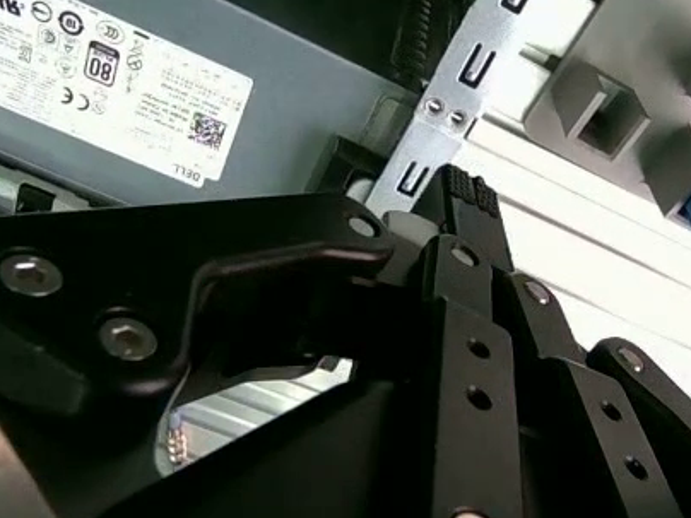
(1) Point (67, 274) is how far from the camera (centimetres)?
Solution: 7.9cm
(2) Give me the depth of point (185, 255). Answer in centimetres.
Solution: 9.0cm
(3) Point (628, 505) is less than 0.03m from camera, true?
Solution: no
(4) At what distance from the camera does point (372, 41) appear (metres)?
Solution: 0.214m
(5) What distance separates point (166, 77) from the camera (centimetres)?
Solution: 20.4cm
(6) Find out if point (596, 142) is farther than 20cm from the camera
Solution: yes
